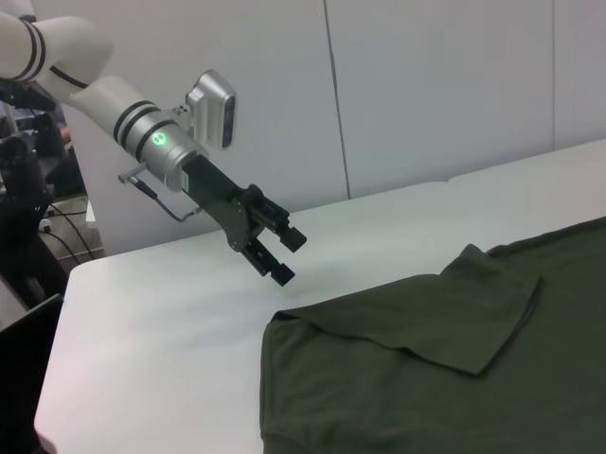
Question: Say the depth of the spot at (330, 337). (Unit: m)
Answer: 0.537 m

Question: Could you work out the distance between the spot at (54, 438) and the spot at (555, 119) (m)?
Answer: 0.913 m

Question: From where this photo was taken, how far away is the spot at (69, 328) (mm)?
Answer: 650 mm

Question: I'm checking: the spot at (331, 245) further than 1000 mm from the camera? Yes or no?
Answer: no

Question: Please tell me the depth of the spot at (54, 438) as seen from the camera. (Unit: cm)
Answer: 46.6 cm

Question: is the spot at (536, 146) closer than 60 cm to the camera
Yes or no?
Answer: no

